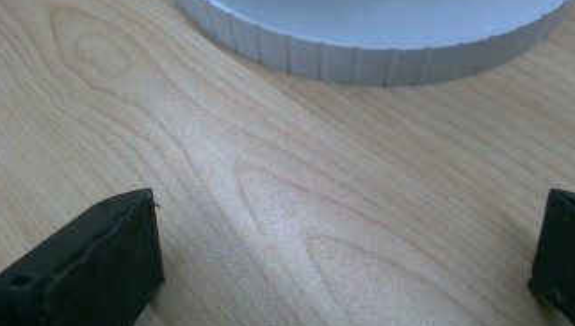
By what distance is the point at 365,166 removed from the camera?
0.11m

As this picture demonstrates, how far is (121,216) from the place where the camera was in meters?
0.07

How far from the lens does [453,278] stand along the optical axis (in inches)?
3.58

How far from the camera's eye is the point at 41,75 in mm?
131

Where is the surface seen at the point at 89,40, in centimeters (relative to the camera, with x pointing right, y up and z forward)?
(-6.7, 4.2, 13.8)

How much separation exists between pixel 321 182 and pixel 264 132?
0.077 ft

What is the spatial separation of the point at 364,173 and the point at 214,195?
0.04m

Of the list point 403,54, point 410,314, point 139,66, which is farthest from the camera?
point 139,66

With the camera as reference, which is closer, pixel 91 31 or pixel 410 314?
pixel 410 314

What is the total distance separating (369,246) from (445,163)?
3.3 centimetres

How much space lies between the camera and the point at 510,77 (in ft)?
0.39

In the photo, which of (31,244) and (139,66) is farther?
(139,66)

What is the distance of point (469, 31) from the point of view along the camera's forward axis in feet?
0.37

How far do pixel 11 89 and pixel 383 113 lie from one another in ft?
0.39

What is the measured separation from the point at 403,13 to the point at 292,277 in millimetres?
85

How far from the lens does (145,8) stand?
14.5cm

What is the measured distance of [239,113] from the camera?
11.9cm

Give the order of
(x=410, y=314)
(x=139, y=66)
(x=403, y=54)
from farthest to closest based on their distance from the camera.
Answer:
1. (x=139, y=66)
2. (x=403, y=54)
3. (x=410, y=314)

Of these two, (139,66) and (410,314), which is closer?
(410,314)

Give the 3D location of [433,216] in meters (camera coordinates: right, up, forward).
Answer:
(0.039, -0.014, 0.099)

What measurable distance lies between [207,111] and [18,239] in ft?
0.20

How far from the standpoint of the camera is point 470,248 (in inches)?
3.71

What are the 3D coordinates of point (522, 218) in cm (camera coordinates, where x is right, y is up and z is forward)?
(6.2, -1.4, 9.7)
